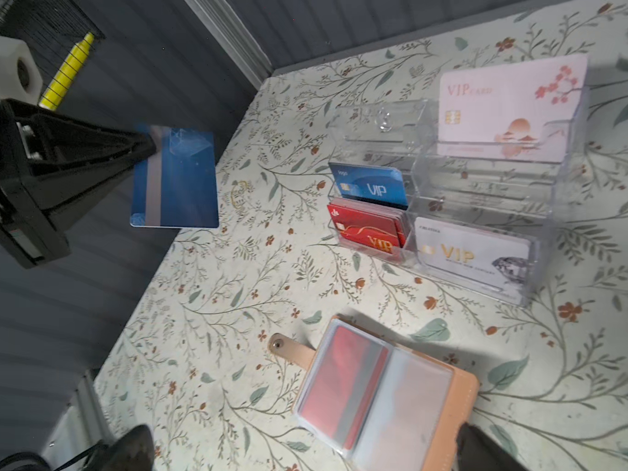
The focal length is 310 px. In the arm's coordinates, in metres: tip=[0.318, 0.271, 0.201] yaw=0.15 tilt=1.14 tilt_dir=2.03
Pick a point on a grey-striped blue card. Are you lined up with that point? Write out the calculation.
Grey-striped blue card: at (179, 183)
Spot straight below the gripper: (434, 462)
Gap right in the picture ~ -0.095 m
Gap up in the picture ~ 0.154 m
Picture right, in the arm's axes = (cos(yaw), sin(yaw)) = (cos(0.15), sin(0.15)) = (0.989, 0.149)
Picture up, in the arm's axes = (-sin(yaw), cos(yaw)) = (-0.149, 0.989)
Move = gap right * picture right + gap up * picture up = -0.095 * (0.989, 0.149) + 0.154 * (-0.149, 0.989) = (-0.117, 0.138) m
Goal = tip + move = (0.318, 0.271) + (-0.117, 0.138) = (0.201, 0.409) m
Distance to move = sqrt((-0.117)**2 + 0.138**2) = 0.181 m
Lined up (within 0.02 m)? 0.181 >= 0.02, so no
